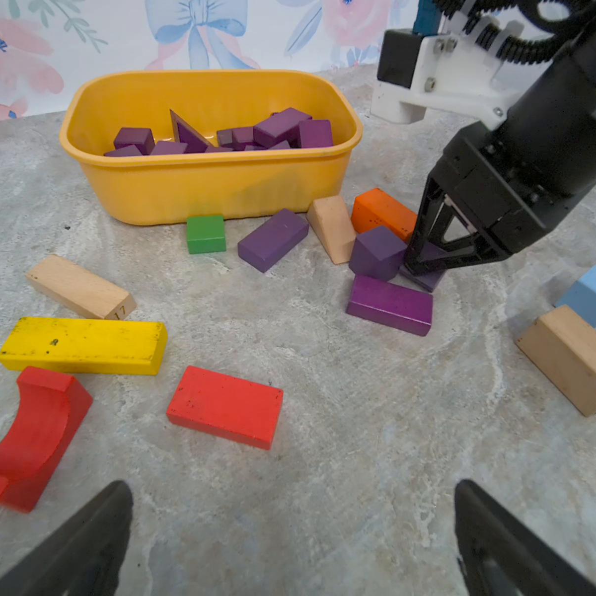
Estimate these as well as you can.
To move the green cube @ (205, 234) toward the frame edge it is already nearest, should the wrist yaw left or right?
[1] left [2] right
=> [2]
If a crop mistakenly cut the green cube @ (205, 234) out of the photo, which half was removed, right or left?
[1] right [2] left
=> [2]
